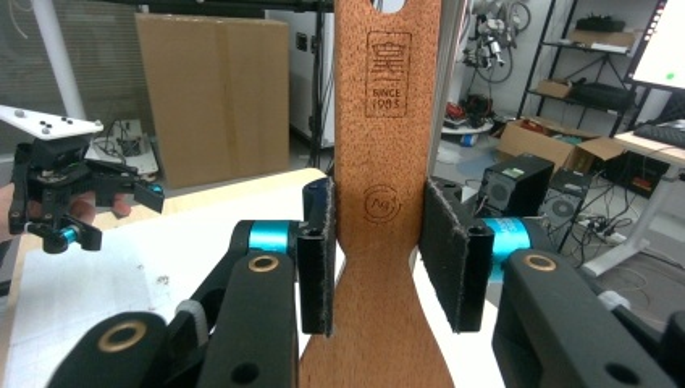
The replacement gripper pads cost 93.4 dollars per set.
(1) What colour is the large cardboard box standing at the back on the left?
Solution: The large cardboard box is brown.
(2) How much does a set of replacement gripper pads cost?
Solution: 93.4 dollars
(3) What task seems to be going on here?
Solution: A gripper seems to be picking up or holding a flat wooden utensil above a table.
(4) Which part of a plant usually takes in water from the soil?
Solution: The roots
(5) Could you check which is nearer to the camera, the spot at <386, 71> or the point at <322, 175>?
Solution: spot at <386, 71>
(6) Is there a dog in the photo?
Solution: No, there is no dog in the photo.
